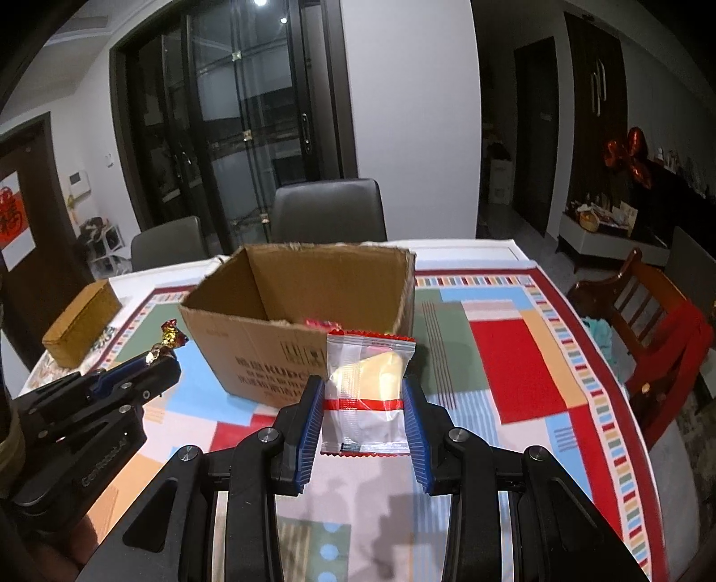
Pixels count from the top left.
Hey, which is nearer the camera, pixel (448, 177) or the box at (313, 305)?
The nearer one is the box at (313, 305).
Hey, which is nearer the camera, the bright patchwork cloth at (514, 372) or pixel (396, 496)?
The nearer one is pixel (396, 496).
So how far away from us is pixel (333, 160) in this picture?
Maybe 126.2 cm.
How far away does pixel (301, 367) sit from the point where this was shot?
The camera is 23.8 cm from pixel (301, 367).
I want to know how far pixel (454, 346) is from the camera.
It's about 38.1 cm away.
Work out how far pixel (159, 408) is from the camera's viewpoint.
31.6 cm, roughly.
